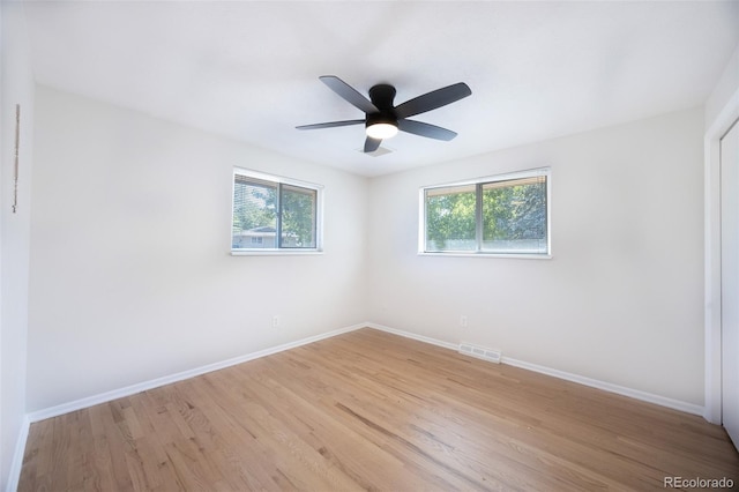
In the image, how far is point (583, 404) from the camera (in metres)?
2.39

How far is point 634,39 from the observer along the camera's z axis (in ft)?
5.27

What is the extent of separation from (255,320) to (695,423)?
13.1ft

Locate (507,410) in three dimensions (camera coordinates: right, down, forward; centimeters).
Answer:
(112, 133, 229)

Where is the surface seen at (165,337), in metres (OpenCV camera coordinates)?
(-1.92, 0.86, 2.68)

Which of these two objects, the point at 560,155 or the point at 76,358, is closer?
the point at 76,358

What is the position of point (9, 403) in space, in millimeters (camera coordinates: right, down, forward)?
(-1929, 845, 1523)

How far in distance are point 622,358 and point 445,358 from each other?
5.41 feet

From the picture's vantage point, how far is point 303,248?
397 centimetres

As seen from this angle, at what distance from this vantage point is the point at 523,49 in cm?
169

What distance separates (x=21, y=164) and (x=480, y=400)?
11.9 ft

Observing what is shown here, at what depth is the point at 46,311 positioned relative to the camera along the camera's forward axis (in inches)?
83.6

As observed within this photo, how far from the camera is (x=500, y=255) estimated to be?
3.33 m

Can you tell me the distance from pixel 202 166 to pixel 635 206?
417 cm

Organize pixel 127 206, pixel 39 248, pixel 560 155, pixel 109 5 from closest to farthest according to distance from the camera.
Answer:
pixel 109 5 < pixel 39 248 < pixel 127 206 < pixel 560 155

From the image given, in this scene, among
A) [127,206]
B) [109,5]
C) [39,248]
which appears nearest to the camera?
[109,5]

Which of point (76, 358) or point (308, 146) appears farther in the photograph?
point (308, 146)

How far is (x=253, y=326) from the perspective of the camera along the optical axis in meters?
3.31

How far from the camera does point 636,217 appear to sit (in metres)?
2.56

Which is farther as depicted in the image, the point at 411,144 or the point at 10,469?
the point at 411,144

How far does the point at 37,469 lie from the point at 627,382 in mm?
4331

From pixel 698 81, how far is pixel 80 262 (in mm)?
4791

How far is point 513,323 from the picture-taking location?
323 cm
